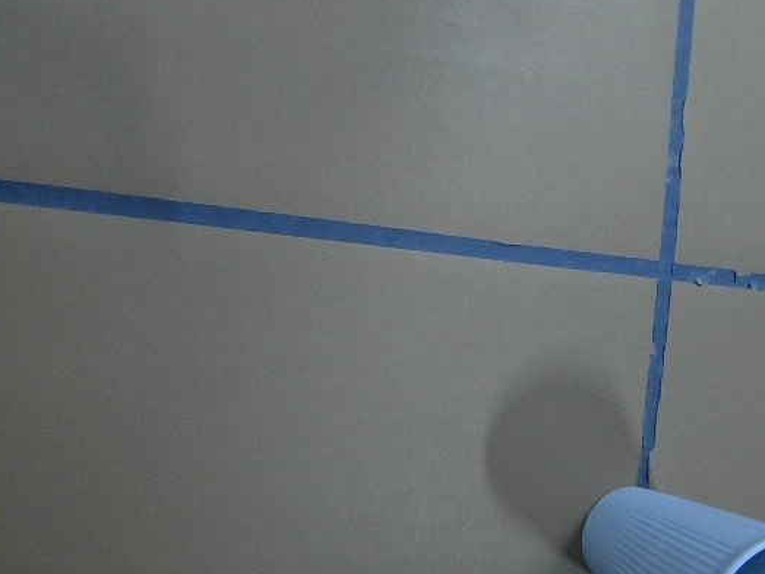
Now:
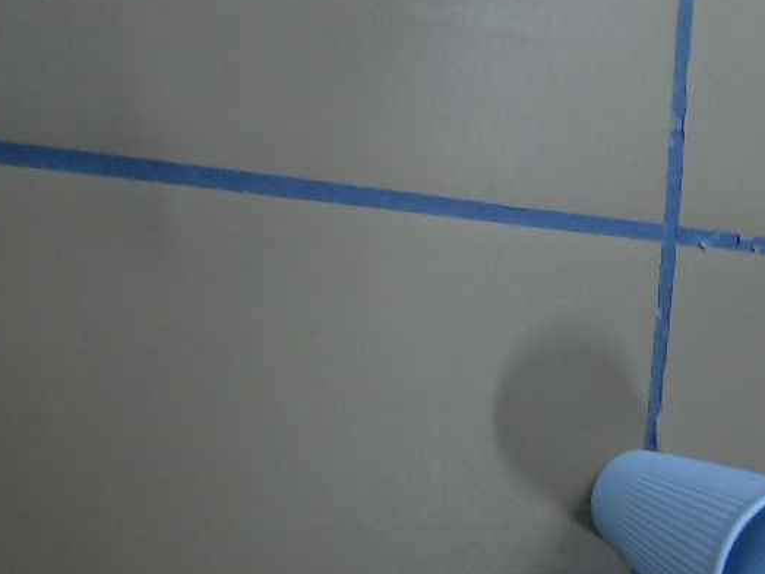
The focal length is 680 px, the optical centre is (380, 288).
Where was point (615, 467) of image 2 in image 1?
[606, 504]
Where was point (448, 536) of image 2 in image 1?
[437, 572]
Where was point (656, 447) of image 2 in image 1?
[648, 484]
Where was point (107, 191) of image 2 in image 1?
[103, 227]
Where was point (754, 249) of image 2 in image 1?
[750, 286]
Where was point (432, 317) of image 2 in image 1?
[424, 353]
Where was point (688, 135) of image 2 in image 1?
[685, 172]
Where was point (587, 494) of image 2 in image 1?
[578, 529]
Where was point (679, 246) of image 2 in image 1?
[675, 283]
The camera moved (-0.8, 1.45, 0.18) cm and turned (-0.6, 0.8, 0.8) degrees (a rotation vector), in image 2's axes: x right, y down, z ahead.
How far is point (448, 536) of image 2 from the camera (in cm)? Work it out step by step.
Match in image 1: (437, 572)
Lens distortion: small
Without the rotation = (437, 572) rotated by (0.6, -0.8, -0.8) degrees = (431, 563)
Parallax in y = 563 − 536 = 27 px
Pixels from centre = 563 − 288 = 275 px
Depth = (focal length × move down − pixels from centre × move ahead) ÷ parallax = (680 × 1.45 − 275 × 0.18) ÷ 27 = (986 − 49.5) ÷ 27 = 936.5 ÷ 27 = 34.7 cm
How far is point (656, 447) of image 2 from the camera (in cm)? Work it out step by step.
Match in image 1: (648, 484)
Lens distortion: small
Without the rotation = (648, 484) rotated by (0.6, -0.8, -0.8) degrees = (639, 472)
Parallax in y = 472 − 447 = 25 px
Pixels from centre = 472 − 288 = 184 px
Depth = (focal length × move down − pixels from centre × move ahead) ÷ parallax = (680 × 1.45 − 184 × 0.18) ÷ 25 = (986 − 33.12) ÷ 25 = 952.88 ÷ 25 = 38.1 cm
